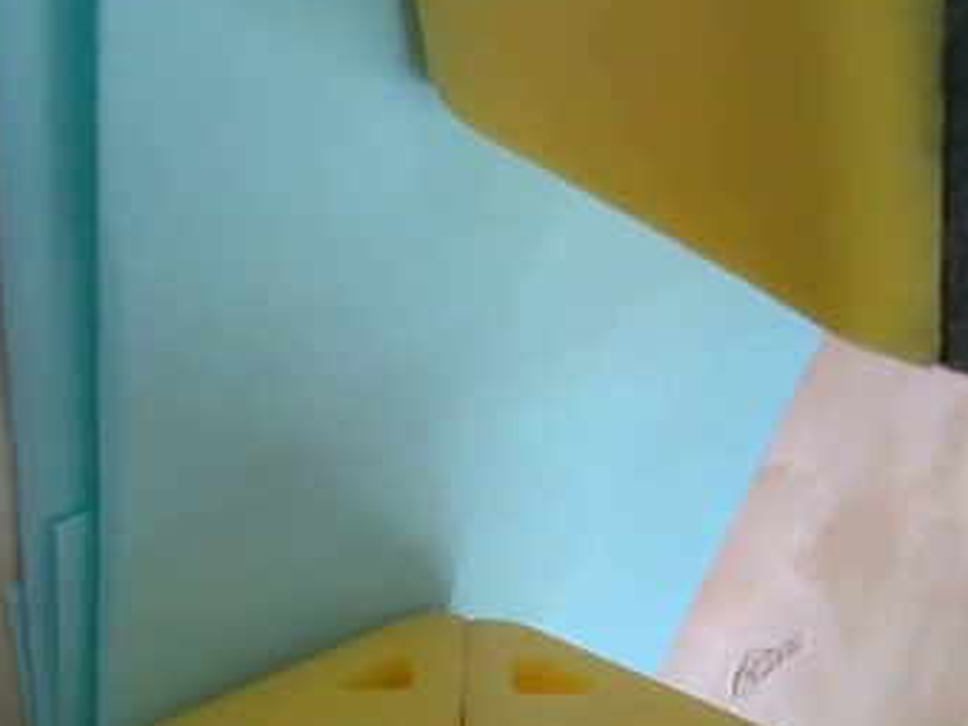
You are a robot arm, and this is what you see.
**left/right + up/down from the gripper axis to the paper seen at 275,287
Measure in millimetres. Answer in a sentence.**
To point right at the paper seen at 275,287, I need to shift 13 millimetres left and 37 millimetres up.

